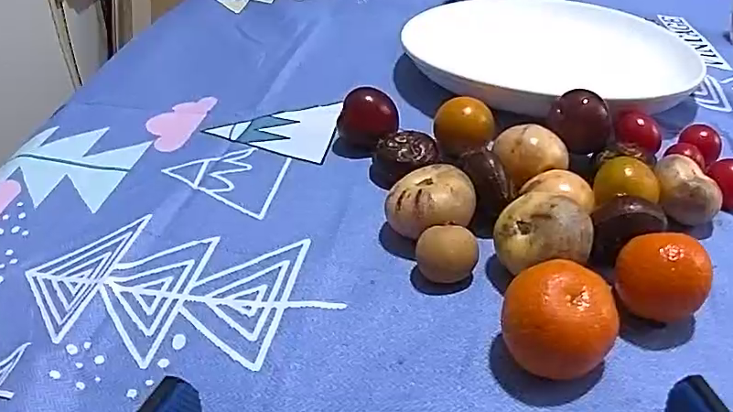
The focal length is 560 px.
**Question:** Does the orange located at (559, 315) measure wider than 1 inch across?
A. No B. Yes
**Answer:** B

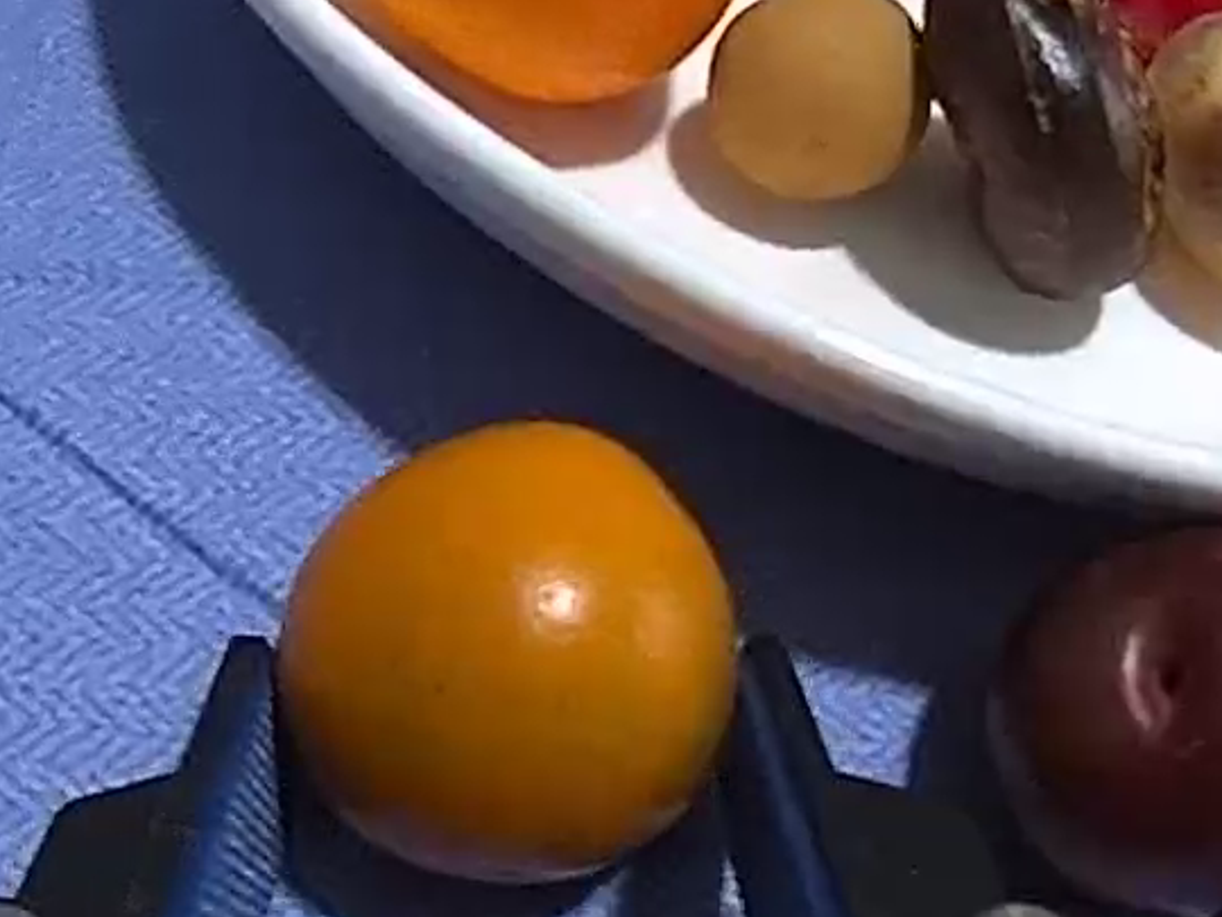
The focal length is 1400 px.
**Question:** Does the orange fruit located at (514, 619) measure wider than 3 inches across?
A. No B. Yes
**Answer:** A

